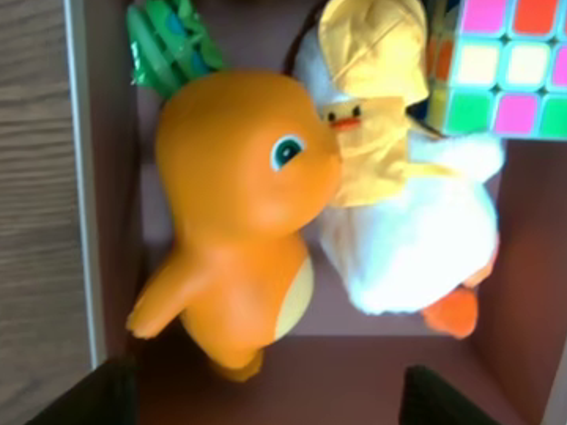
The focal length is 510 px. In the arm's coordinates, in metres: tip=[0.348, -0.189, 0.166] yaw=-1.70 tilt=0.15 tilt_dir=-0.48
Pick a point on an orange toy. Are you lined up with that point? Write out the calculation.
Orange toy: pixel (246, 142)
Where the gripper would land: (256, 229)
Error right in the image ≈ -0.004 m
Error up in the image ≈ 0.029 m
Image right, in the arm's axes = (cos(yaw), sin(yaw)) = (cos(-1.70), sin(-1.70)) = (-0.129, -0.992)
Image up, in the arm's axes = (-sin(yaw), cos(yaw)) = (0.992, -0.129)
Move = error right × image right + error up × image up = -0.004 × (-0.129, -0.992) + 0.029 × (0.992, -0.129) = (0.029, 0.000) m
Goal = tip + move = (0.348, -0.189) + (0.029, 0.000) = (0.377, -0.189) m
Length of the move = √(0.029² + 0.000²) = 0.029 m
Lined up (within 0.02 m)? 0.029 ≥ 0.02, so no
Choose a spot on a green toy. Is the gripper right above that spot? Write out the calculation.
Green toy: pixel (177, 52)
Where the gripper would land: (256, 229)
Error right in the image ≈ -0.029 m
Error up in the image ≈ 0.054 m
Image right, in the arm's axes = (cos(yaw), sin(yaw)) = (cos(-1.70), sin(-1.70)) = (-0.129, -0.992)
Image up, in the arm's axes = (-sin(yaw), cos(yaw)) = (0.992, -0.129)
Move = error right × image right + error up × image up = -0.029 × (-0.129, -0.992) + 0.054 × (0.992, -0.129) = (0.057, 0.022) m
Goal = tip + move = (0.348, -0.189) + (0.057, 0.022) = (0.405, -0.167) m
Length of the move = √(0.057² + 0.022²) = 0.061 m
Lined up (within 0.02 m)? 0.061 ≥ 0.02, so no
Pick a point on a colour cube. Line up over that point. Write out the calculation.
Colour cube: pixel (515, 33)
Where the gripper would land: (256, 229)
Error right in the image ≈ 0.096 m
Error up in the image ≈ 0.062 m
Image right, in the arm's axes = (cos(yaw), sin(yaw)) = (cos(-1.70), sin(-1.70)) = (-0.129, -0.992)
Image up, in the arm's axes = (-sin(yaw), cos(yaw)) = (0.992, -0.129)
Move = error right × image right + error up × image up = 0.096 × (-0.129, -0.992) + 0.062 × (0.992, -0.129) = (0.049, -0.103) m
Goal = tip + move = (0.348, -0.189) + (0.049, -0.103) = (0.397, -0.292) m
Length of the move = √(0.049² + (-0.103)²) = 0.114 m
Lined up before the move (within 0.02 m)? 0.114 ≥ 0.02, so no
